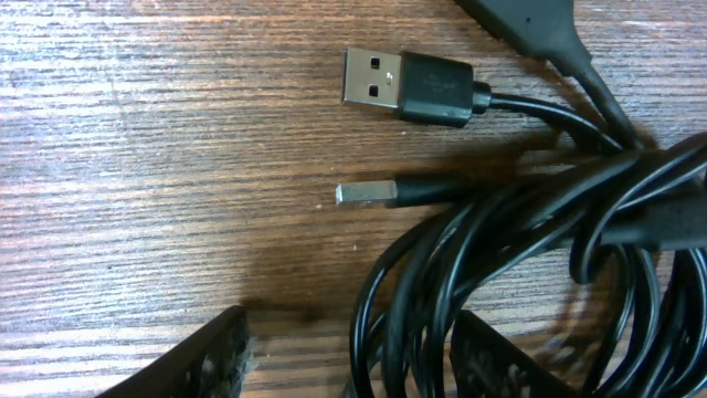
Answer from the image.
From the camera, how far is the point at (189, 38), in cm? 7.9 cm.
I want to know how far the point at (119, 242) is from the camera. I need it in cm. 8.9 cm.
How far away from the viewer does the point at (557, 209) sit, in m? 0.078 m.
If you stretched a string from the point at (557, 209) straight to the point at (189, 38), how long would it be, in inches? 3.5 in.
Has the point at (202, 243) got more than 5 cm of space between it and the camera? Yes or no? Yes.
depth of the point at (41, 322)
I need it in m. 0.092 m.
